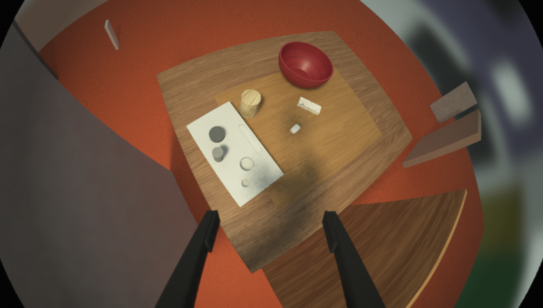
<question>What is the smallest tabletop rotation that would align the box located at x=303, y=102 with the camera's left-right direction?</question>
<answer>20 degrees.</answer>
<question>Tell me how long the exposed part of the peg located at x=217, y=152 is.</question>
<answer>35 mm.</answer>
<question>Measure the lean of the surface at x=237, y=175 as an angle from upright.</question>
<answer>90 degrees.</answer>
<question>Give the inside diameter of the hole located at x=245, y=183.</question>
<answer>17 mm.</answer>
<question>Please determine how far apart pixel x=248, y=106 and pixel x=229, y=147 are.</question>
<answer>96 mm.</answer>
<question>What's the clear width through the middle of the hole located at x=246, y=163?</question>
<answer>30 mm.</answer>
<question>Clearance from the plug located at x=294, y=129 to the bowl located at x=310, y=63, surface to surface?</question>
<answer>92 mm.</answer>
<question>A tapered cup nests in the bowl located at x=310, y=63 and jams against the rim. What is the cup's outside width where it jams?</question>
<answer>144 mm.</answer>
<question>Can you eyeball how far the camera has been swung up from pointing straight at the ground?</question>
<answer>21 degrees.</answer>
